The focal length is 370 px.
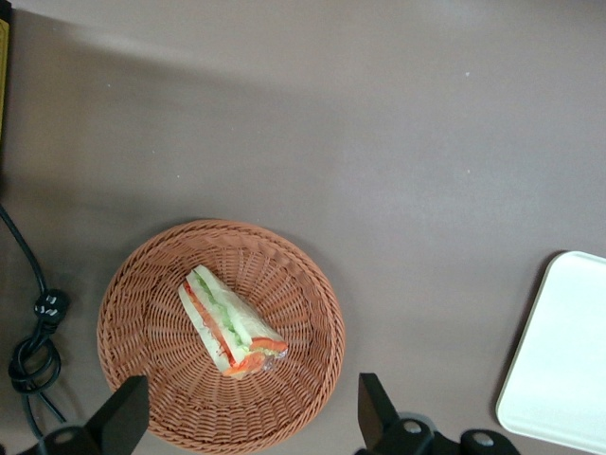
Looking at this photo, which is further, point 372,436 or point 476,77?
point 476,77

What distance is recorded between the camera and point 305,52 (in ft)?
1.493

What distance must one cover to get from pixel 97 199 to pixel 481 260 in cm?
50.9

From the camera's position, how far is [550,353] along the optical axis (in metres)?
0.504

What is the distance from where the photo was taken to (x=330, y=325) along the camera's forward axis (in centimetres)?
44.1

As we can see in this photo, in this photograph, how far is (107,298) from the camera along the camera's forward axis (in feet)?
1.402

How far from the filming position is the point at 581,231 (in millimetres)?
488

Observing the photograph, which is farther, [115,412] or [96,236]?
[96,236]

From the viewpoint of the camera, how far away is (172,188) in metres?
0.469

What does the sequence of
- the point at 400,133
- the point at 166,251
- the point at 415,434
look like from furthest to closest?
the point at 400,133, the point at 166,251, the point at 415,434

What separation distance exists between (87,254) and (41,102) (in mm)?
195

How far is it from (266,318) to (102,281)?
0.221 meters

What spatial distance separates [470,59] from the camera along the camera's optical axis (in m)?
0.461

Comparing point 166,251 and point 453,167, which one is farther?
point 453,167

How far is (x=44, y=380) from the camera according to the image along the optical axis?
0.483 metres

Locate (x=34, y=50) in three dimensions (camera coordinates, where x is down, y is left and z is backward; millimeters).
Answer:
(-220, 329, -444)

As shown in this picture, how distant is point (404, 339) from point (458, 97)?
32.6cm

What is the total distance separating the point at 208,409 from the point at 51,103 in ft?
1.431

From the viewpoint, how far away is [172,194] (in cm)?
47.0

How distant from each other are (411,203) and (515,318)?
21.6cm

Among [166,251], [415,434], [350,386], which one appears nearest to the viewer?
[415,434]

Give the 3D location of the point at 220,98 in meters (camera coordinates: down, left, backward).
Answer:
(-0.168, 0.107, -0.458)

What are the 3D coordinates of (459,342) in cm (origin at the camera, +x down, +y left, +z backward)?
(15.1, -21.1, -50.2)
